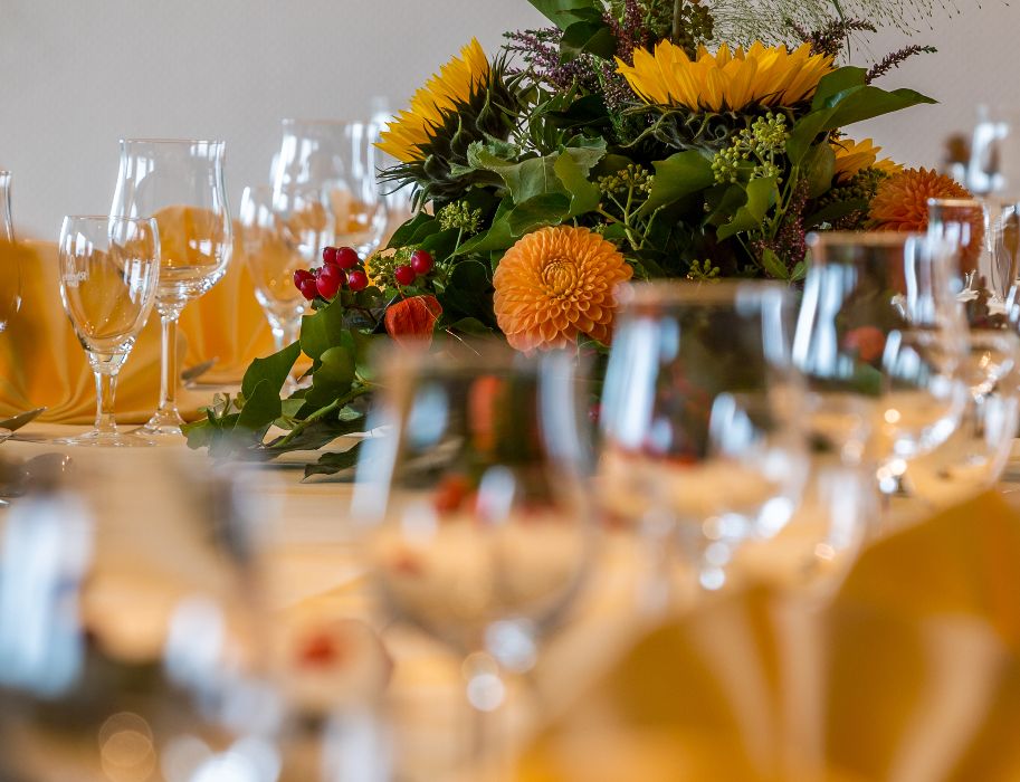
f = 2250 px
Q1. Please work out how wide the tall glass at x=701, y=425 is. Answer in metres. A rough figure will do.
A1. 0.08 meters

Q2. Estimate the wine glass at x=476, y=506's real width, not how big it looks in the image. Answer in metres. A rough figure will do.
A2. 0.08 meters

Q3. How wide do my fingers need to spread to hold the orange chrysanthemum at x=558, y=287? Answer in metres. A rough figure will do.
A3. 0.08 meters

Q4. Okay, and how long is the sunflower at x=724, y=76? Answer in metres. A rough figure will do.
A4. 0.13 meters

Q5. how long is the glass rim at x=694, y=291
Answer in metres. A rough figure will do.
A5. 0.07 meters

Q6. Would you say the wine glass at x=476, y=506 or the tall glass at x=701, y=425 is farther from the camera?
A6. the tall glass

